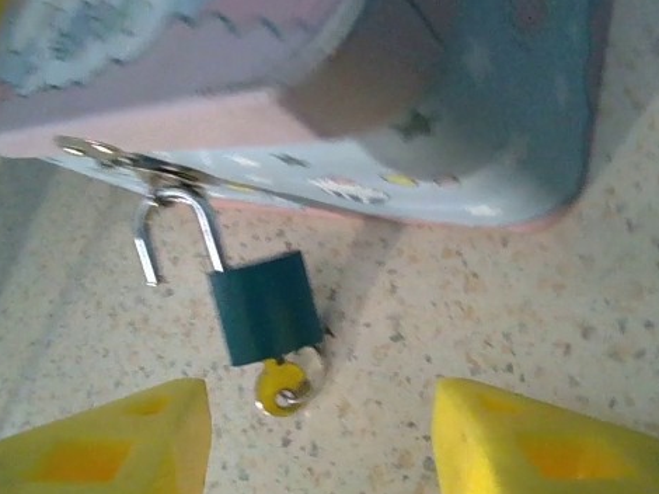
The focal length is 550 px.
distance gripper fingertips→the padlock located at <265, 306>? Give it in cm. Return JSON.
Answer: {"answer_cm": 4.1}
